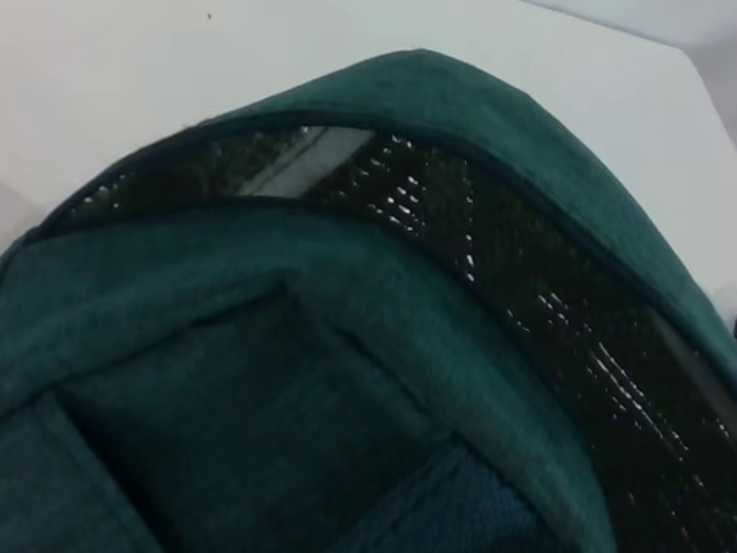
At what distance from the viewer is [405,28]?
0.547m

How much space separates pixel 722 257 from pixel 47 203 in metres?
0.587

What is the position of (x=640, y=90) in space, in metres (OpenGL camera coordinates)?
(0.224, 0.154, -0.777)

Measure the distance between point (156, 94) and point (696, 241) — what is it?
0.494 meters

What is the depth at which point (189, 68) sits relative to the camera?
15.84 inches

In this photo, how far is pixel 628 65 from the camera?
77.8cm

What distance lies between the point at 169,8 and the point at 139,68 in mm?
42

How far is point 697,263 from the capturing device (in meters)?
0.719

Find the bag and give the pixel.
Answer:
(339, 379)

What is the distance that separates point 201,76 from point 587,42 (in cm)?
42.2

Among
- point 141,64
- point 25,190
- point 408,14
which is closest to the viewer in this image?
point 25,190

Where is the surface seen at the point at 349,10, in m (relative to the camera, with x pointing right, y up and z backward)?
(-0.010, 0.146, -0.512)

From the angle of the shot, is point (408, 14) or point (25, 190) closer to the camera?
point (25, 190)

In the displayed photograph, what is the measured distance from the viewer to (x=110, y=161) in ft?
1.154

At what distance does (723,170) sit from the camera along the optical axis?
844 mm

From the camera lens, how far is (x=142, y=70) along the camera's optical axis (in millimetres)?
382

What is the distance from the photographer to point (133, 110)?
36.9 centimetres
